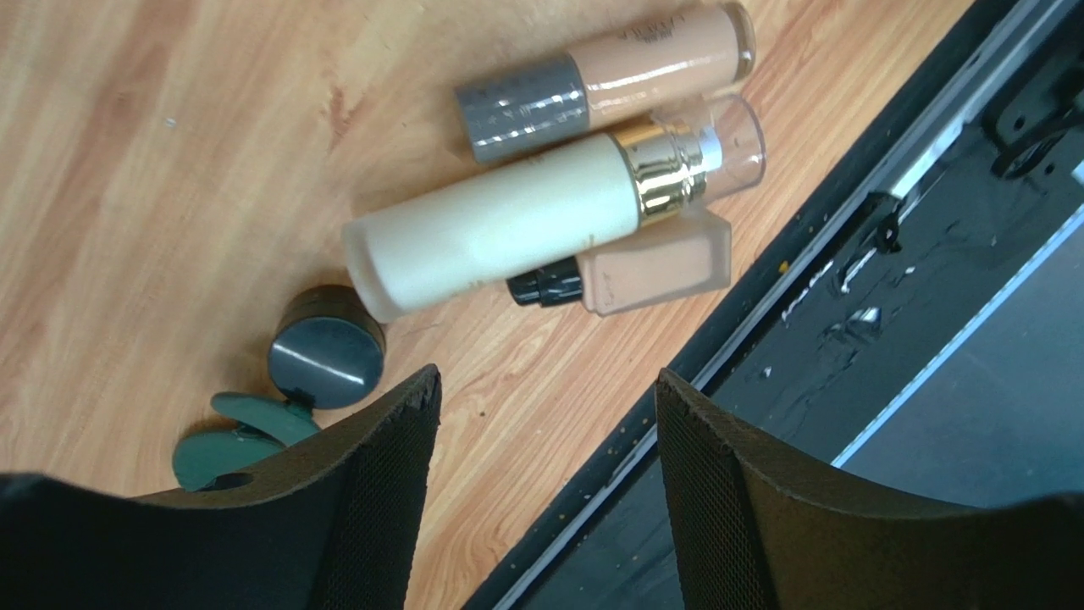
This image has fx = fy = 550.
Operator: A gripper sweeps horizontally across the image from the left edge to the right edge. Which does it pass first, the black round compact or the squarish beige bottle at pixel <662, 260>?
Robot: the black round compact
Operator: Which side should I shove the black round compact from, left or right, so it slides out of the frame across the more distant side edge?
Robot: left
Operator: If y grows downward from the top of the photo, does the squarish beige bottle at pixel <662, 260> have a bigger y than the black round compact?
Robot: no
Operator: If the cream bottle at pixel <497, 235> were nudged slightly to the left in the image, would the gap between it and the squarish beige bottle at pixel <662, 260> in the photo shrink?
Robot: no
